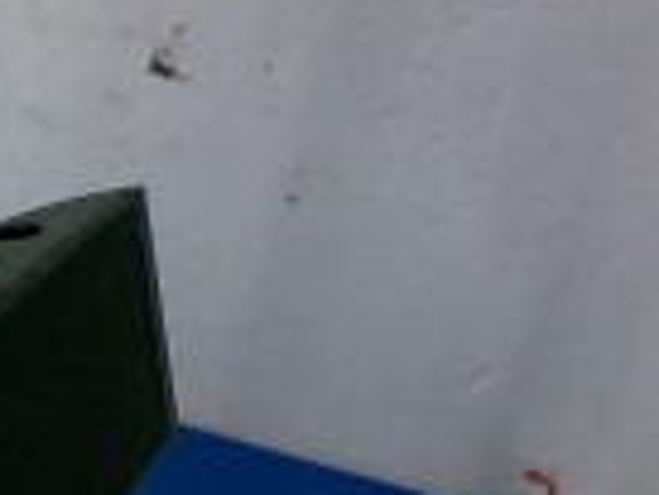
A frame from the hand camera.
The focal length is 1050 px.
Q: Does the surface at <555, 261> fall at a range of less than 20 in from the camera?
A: yes
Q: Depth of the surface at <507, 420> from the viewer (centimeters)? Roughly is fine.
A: roughly 26 cm
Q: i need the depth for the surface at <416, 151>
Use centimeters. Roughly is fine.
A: roughly 25 cm
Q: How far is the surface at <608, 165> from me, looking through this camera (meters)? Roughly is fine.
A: roughly 0.24 m
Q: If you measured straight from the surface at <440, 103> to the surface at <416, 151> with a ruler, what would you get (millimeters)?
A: roughly 13 mm
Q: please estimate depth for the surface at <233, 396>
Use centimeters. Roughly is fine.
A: roughly 27 cm
